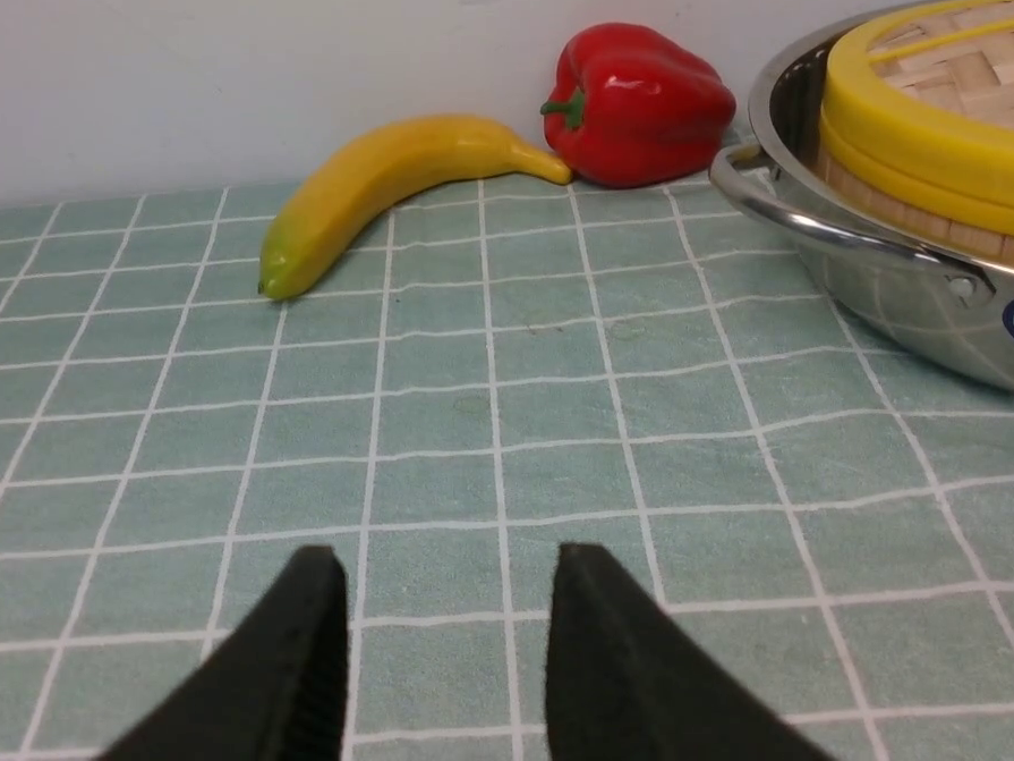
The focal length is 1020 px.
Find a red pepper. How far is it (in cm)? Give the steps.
Location: (640, 104)
Edges: (605, 186), (666, 38)
Size in the image = √((666 - 605)² + (186 - 38)²) = 160 px
True size ≈ 8.1 cm
Depth = focal length · true size / size in the image = 1020 · 8.1 / 160 = 51.6 cm
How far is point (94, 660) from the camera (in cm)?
32.4
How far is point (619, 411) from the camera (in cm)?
39.3
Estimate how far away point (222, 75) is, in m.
0.588
